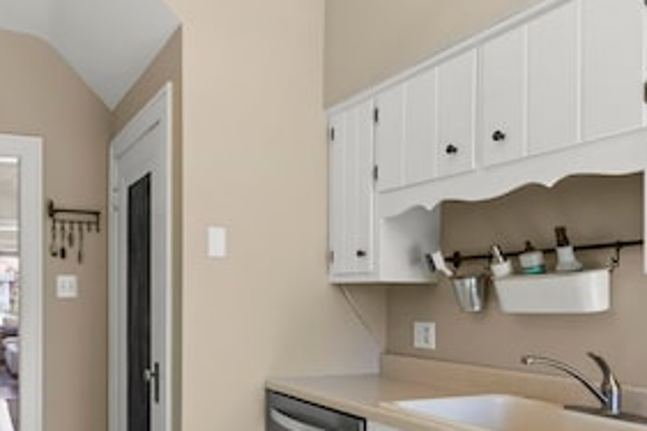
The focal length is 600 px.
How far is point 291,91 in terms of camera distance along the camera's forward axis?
2803 mm

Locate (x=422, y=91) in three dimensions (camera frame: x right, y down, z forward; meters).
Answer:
(0.32, -0.42, 2.36)

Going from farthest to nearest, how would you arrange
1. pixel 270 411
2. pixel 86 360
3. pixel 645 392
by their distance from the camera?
pixel 86 360
pixel 270 411
pixel 645 392

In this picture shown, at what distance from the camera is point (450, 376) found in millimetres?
2482

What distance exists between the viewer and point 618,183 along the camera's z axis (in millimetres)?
2062

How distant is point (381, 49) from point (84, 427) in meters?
2.56

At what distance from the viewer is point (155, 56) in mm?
2857

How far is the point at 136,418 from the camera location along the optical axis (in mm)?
2877

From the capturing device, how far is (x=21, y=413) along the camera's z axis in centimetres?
302

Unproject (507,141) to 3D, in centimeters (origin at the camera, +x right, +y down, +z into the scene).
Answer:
(52, -20, 202)

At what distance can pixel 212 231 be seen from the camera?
8.17 feet

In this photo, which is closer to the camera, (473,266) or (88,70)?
(473,266)

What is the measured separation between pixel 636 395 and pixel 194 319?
1.49 meters

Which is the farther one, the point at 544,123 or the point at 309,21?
the point at 309,21

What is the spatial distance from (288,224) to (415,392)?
887mm

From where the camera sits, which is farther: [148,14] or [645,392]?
[148,14]

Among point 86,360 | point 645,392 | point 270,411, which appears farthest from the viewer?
point 86,360

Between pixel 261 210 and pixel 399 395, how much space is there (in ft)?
3.14

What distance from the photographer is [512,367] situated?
91.2 inches

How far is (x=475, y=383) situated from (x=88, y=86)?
8.85 ft

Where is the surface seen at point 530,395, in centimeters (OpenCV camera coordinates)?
(68, 63, 218)

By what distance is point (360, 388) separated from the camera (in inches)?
92.9

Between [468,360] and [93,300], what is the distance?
214cm
